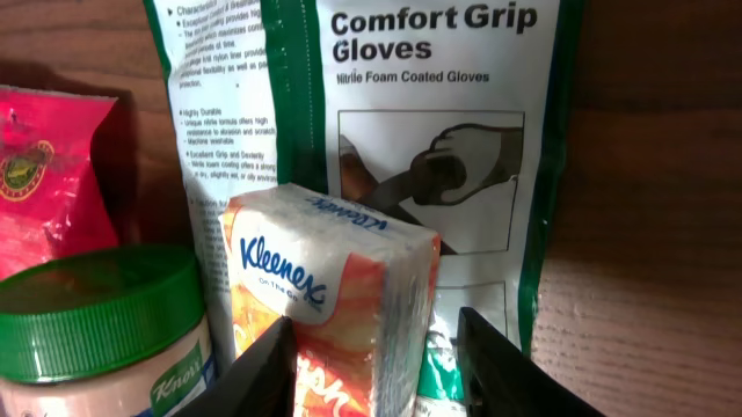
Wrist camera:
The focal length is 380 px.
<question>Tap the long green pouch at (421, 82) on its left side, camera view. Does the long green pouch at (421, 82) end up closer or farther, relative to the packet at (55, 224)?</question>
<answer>farther</answer>
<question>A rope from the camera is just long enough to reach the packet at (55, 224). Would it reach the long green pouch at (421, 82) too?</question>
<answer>yes</answer>
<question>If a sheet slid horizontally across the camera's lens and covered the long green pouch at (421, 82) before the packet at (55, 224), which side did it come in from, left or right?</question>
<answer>right</answer>
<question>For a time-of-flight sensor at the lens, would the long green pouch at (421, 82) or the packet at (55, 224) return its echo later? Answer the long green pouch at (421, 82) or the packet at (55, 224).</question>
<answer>the packet</answer>
